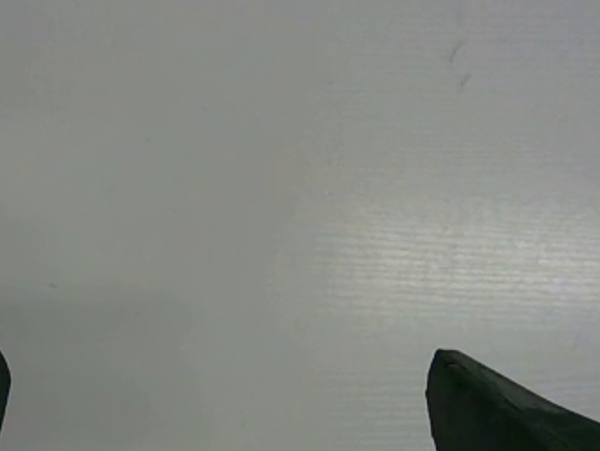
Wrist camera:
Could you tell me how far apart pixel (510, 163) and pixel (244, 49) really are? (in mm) 161
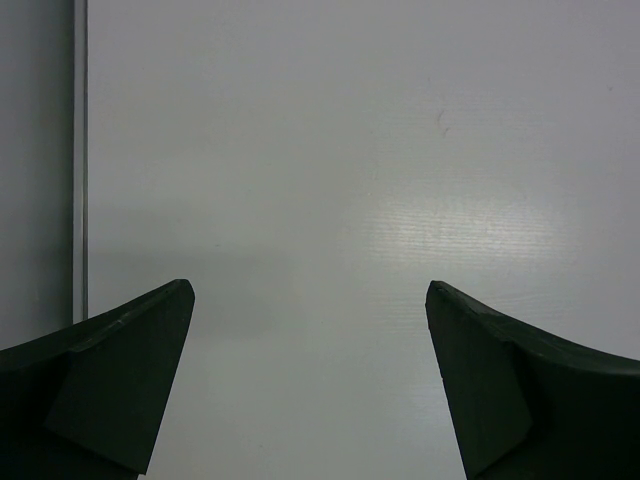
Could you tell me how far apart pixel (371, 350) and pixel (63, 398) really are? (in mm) 339
